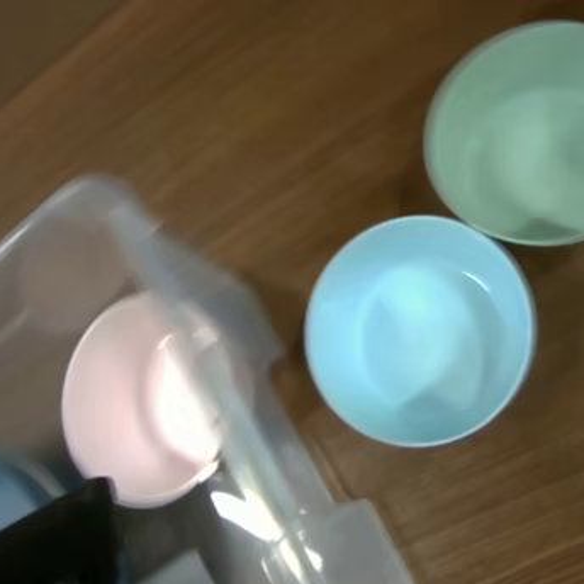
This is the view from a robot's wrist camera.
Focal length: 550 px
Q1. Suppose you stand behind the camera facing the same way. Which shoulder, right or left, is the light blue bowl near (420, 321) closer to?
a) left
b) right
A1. b) right

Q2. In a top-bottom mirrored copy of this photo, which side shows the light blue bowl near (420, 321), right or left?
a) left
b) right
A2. b) right

